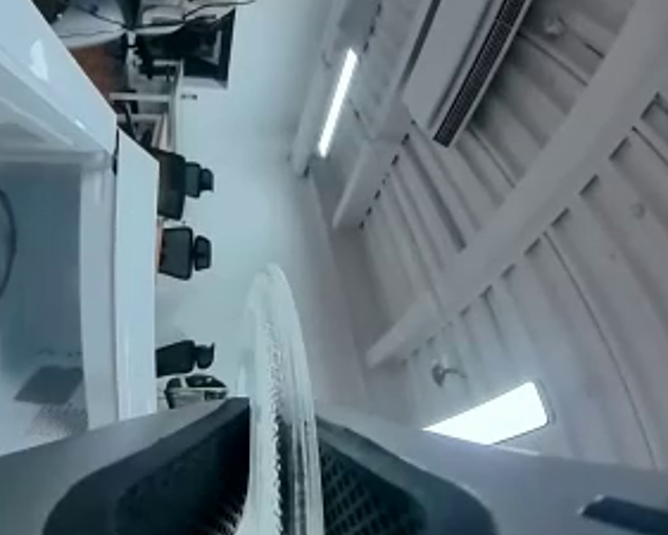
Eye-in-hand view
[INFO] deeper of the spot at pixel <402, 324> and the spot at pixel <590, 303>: the spot at pixel <402, 324>
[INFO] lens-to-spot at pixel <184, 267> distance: 296 cm
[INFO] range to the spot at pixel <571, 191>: 177 cm
